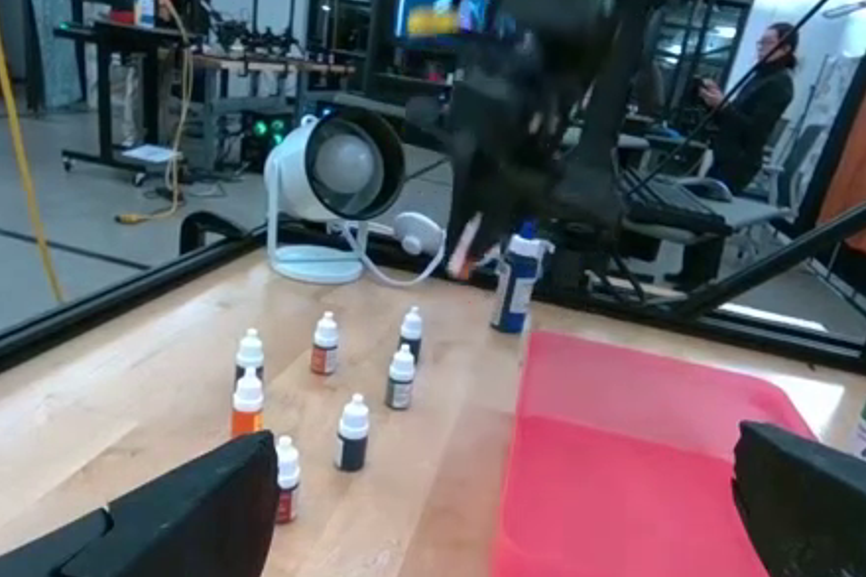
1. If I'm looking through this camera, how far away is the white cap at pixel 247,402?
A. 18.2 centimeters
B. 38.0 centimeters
B
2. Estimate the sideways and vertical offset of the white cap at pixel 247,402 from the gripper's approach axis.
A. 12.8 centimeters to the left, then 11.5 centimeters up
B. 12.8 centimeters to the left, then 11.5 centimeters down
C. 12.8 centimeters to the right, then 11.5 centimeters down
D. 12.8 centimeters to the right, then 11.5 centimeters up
B
